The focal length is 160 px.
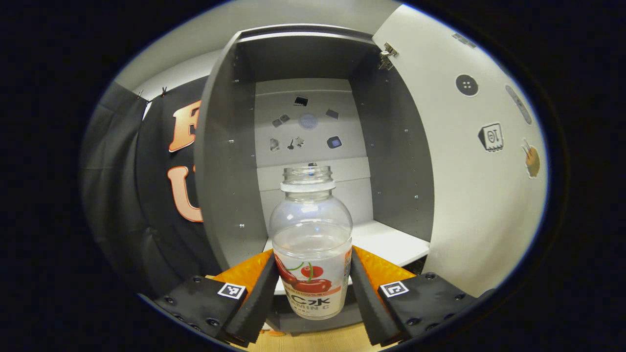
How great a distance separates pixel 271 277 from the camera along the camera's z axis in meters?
0.09

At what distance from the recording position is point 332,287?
0.320ft

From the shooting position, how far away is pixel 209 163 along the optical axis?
0.16m

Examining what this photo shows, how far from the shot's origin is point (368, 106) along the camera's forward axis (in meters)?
0.42

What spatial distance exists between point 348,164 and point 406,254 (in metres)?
0.35

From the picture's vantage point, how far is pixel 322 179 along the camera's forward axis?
107 millimetres

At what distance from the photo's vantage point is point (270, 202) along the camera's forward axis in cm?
45.2

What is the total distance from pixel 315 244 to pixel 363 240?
0.31 m

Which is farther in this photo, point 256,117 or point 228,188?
point 256,117

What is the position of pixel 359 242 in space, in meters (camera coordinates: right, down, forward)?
(0.115, 0.176, 0.338)

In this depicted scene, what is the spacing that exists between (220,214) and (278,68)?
1.717 feet

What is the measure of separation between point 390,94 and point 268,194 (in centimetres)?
46.1

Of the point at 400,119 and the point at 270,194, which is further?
the point at 270,194

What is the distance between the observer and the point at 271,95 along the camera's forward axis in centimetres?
47.8

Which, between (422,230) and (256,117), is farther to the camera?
(256,117)

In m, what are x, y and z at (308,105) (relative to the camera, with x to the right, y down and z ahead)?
(-0.010, -0.291, 0.495)

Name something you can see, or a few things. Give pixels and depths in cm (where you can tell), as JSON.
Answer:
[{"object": "white shelf", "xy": [391, 242], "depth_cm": 29.7}, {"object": "open grey cabinet", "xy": [229, 146], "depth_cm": 24.1}, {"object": "cabinet door", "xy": [469, 186]}]

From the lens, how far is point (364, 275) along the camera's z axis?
8.4 cm
